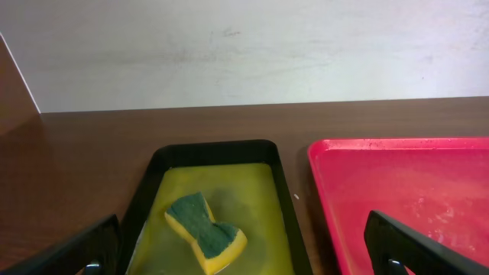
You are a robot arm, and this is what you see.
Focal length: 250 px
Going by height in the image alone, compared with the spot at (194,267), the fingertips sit higher.
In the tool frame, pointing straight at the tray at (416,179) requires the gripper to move down.
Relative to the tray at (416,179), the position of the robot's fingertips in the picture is lower.
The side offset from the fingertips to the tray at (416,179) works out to 25 cm right.
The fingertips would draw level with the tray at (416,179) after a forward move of 22 cm.
